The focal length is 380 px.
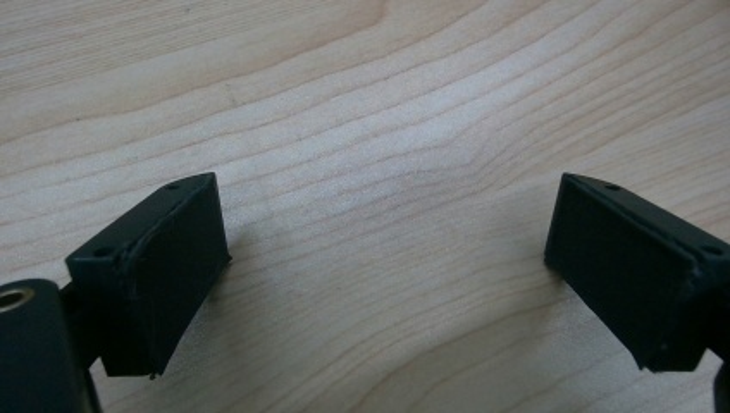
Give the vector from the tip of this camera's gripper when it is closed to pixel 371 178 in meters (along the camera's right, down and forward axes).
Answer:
(-0.003, -0.004, 0.003)

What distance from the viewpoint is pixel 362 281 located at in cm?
9.9

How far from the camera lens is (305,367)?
0.09 metres

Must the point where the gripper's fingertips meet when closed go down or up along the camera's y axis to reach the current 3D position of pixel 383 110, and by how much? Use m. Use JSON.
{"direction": "up", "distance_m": 0.026}

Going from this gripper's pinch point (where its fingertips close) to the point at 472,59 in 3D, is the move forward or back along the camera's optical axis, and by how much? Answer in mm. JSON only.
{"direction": "forward", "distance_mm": 23}

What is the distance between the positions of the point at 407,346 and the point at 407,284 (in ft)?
0.05

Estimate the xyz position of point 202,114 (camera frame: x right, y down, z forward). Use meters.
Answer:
(-0.052, -0.029, 0.118)

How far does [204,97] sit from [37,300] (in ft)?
0.26

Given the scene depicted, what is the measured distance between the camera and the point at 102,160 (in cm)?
11.0

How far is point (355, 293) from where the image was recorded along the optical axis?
3.86 inches

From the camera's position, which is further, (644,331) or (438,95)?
(438,95)

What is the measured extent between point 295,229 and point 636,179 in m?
0.10

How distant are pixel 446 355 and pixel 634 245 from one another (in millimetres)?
49

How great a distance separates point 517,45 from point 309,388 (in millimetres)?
130

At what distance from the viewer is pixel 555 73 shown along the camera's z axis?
129 millimetres

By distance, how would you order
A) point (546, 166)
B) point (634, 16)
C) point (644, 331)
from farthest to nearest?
point (634, 16), point (546, 166), point (644, 331)

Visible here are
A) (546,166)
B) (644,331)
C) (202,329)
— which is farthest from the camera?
(546,166)

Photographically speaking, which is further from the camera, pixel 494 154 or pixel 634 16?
pixel 634 16

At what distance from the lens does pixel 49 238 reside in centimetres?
10.1

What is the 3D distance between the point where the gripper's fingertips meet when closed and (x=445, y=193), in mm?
19

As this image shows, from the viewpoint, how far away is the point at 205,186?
8.1cm

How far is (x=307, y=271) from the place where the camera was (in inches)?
3.94

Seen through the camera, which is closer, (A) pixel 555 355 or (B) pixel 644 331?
(B) pixel 644 331

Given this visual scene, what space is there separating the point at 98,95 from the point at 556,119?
0.15 m

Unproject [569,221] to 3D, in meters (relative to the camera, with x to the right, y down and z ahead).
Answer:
(0.046, 0.003, 0.085)

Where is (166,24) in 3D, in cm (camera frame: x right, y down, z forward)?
(-7.1, -6.5, 13.2)

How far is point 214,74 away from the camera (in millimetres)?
124
